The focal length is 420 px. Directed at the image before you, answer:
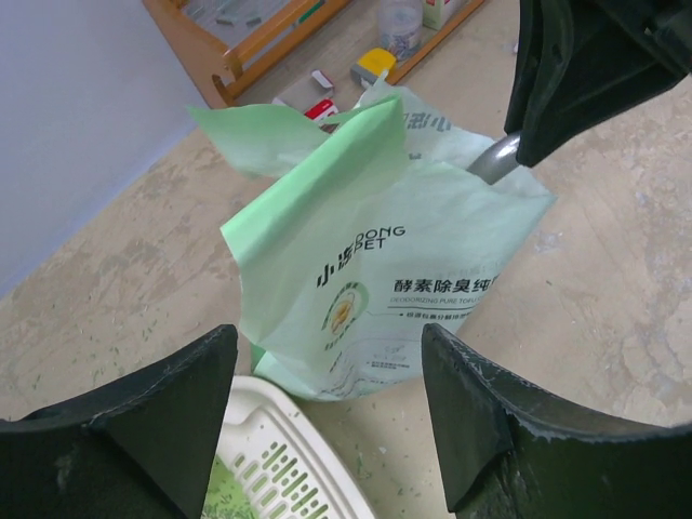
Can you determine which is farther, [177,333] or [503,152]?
[177,333]

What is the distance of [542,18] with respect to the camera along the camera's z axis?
183mm

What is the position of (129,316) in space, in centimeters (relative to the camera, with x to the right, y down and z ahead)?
(-26.5, 6.3, 49.7)

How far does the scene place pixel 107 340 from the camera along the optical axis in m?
0.49

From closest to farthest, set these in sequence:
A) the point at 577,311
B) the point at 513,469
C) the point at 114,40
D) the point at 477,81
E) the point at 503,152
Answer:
the point at 513,469
the point at 503,152
the point at 577,311
the point at 114,40
the point at 477,81

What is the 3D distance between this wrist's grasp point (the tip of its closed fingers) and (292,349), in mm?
98

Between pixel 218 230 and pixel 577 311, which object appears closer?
pixel 577 311

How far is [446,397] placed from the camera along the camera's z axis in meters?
0.12

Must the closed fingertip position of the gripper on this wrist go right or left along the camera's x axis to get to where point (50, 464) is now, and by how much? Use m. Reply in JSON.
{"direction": "left", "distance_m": 0.032}

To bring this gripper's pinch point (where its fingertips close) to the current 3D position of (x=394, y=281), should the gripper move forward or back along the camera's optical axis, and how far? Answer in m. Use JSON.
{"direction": "forward", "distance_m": 0.126}

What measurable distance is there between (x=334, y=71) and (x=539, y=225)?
0.34 metres

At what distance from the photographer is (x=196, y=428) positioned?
0.11m

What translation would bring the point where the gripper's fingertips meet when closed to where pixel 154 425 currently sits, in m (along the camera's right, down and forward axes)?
(-0.032, 0.008, -0.064)

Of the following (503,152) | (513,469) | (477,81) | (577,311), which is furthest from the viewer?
(477,81)

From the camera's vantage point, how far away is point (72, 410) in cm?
7.5

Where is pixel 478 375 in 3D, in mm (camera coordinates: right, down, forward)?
(29, 26, 97)

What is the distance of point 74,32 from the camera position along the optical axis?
1.411 ft

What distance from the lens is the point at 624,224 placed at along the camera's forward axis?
17.24 inches

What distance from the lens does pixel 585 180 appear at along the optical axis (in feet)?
1.52

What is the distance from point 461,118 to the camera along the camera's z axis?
1.702ft

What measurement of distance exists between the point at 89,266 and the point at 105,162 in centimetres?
13.5

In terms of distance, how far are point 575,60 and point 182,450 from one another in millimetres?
196

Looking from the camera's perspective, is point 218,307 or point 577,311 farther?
point 218,307

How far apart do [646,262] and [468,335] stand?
0.19 metres

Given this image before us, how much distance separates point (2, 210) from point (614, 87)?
602 millimetres

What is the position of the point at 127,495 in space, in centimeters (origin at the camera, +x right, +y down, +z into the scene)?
(-4.0, 4.2, 7.4)

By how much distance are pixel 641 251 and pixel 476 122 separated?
23.2 centimetres
